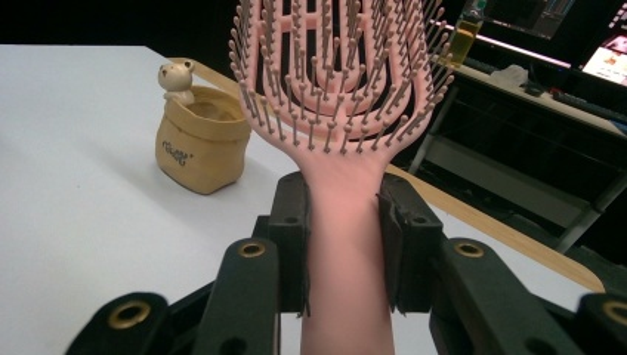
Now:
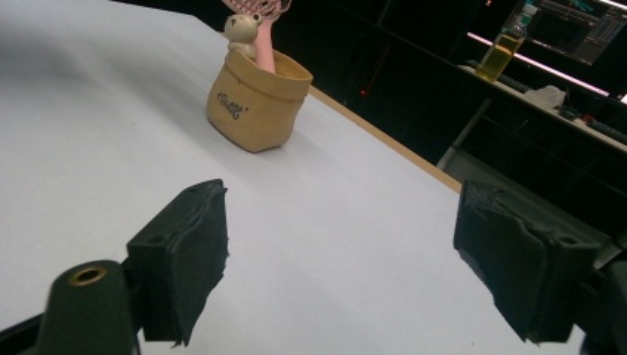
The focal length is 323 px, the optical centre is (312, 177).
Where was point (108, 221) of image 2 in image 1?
[50, 303]
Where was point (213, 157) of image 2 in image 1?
[164, 208]
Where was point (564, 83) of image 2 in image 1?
[527, 59]
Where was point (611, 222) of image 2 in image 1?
[588, 188]
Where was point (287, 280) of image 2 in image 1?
hidden
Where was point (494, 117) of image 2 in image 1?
[466, 99]
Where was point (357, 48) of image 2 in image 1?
hidden
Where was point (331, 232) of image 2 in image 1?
hidden
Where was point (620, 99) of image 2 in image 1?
[581, 69]
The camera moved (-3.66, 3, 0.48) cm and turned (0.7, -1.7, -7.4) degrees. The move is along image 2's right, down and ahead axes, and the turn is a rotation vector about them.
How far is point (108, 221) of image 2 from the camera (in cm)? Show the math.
Same point in image 1: (50, 303)
Lens distortion: small
Without the rotation = (50, 303) rotated by (-0.7, 1.7, 7.4) degrees = (51, 271)
Shift in x = 51 - 108 = -57 px
Pixels from centre = 51 - 312 = -261 px
Depth = (focal length · move right - pixels from centre · move ahead) / shift = (323 · (-3.66) - (-261) · 0.48) / (-57) = (-1182.18 - (-125.28)) / (-57) = -1056.9 / (-57) = 18.5 cm
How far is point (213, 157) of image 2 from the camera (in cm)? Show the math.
Same point in image 1: (164, 208)
Lens distortion: small
Without the rotation = (164, 208) rotated by (-0.7, 1.7, 7.4) degrees = (172, 193)
Shift in x = 172 - 213 = -41 px
Pixels from centre = 172 - 312 = -140 px
Depth = (focal length · move right - pixels from centre · move ahead) / shift = (323 · (-3.66) - (-140) · 0.48) / (-41) = (-1182.18 - (-67.2)) / (-41) = -1114.98 / (-41) = 27.2 cm
